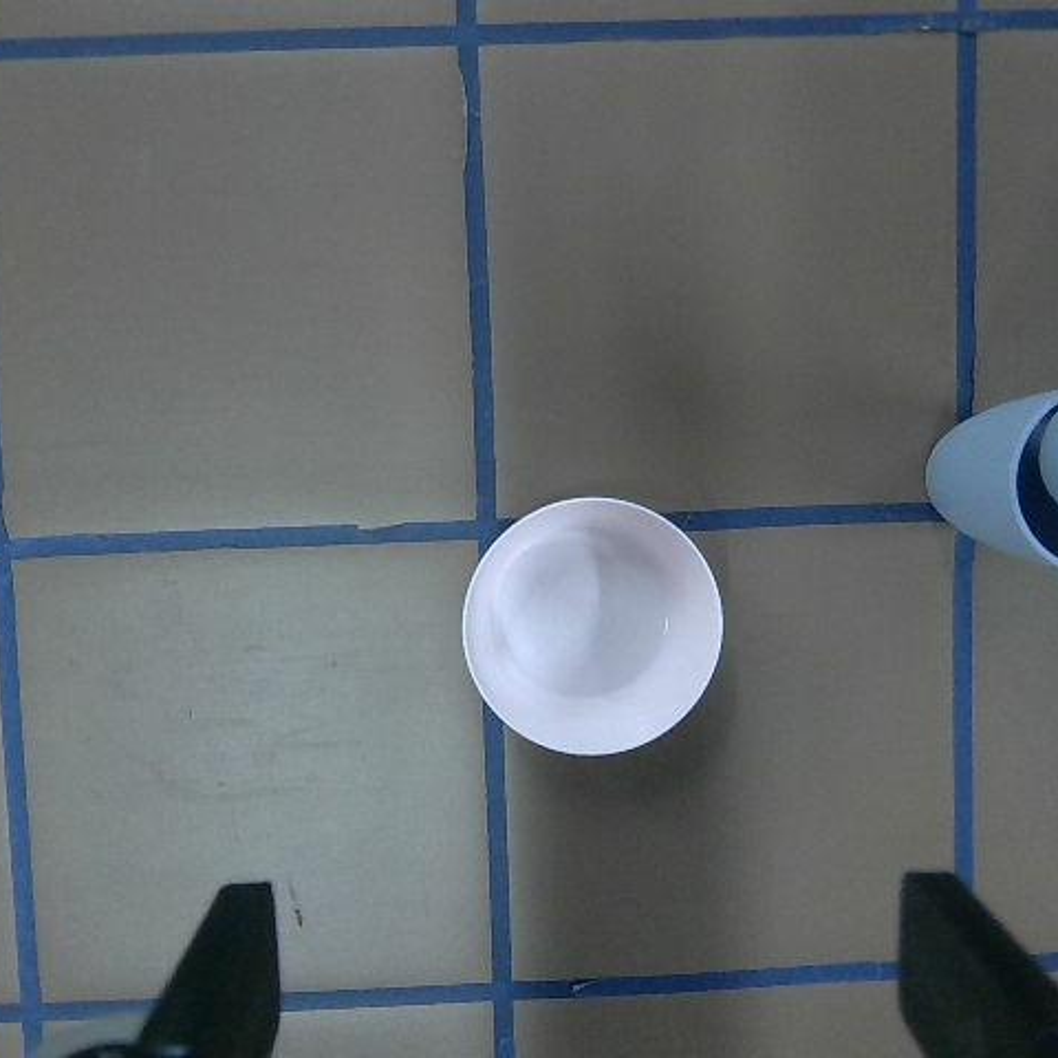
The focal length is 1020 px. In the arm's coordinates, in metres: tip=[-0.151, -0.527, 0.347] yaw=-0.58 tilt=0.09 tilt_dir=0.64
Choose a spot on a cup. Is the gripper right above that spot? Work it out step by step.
Cup: at (988, 490)
Where the gripper would land: (511, 631)
Gap right in the picture ≈ 0.200 m
Gap up in the picture ≈ 0.065 m
Picture right, in the arm's axes = (cos(yaw), sin(yaw)) = (cos(-0.58), sin(-0.58)) = (0.836, -0.548)
Picture up, in the arm's axes = (-sin(yaw), cos(yaw)) = (0.548, 0.836)
Move = gap right × picture right + gap up × picture up = 0.200 × (0.836, -0.548) + 0.065 × (0.548, 0.836) = (0.203, -0.055) m
Goal = tip + move = (-0.151, -0.527) + (0.203, -0.055) = (0.052, -0.582) m
Length of the move = √(0.203² + (-0.055)²) = 0.210 m
Lined up (within 0.02 m)? 0.210 ≥ 0.02, so no
